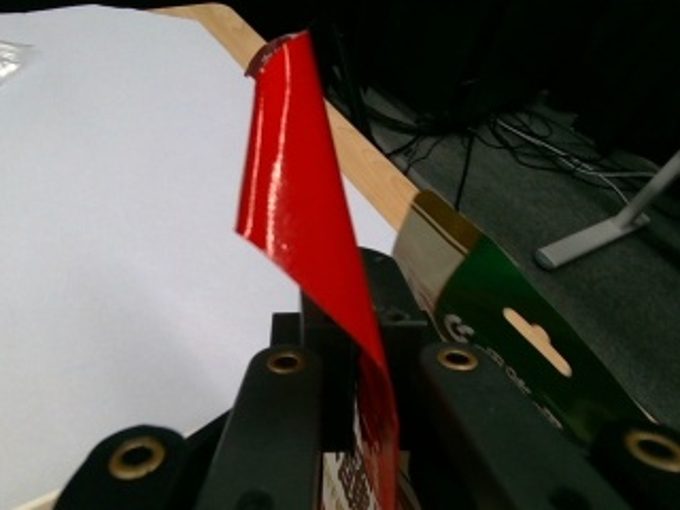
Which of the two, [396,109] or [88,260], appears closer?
[88,260]

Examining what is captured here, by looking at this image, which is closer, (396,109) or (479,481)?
(479,481)

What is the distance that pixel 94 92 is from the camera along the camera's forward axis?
432 millimetres

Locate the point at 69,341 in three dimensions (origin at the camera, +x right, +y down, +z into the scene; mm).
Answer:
(-168, 54, 273)

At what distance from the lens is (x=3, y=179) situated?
0.34 metres

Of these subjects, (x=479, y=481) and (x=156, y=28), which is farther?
(x=156, y=28)

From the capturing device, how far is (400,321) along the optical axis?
3.22 inches

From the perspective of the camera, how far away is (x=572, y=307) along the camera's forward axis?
132.6cm

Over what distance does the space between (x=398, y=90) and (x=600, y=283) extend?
0.93 m

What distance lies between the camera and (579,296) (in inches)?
53.48

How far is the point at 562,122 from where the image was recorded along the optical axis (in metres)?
1.97

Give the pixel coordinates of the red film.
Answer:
(307, 200)

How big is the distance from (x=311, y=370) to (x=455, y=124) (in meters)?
1.74

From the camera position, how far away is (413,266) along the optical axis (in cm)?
17.8

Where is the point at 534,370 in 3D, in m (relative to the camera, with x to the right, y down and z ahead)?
(0.059, 0.035, 0.144)

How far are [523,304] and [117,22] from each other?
0.57 meters

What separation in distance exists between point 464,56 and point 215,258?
4.551 ft

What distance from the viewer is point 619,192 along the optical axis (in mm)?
1729
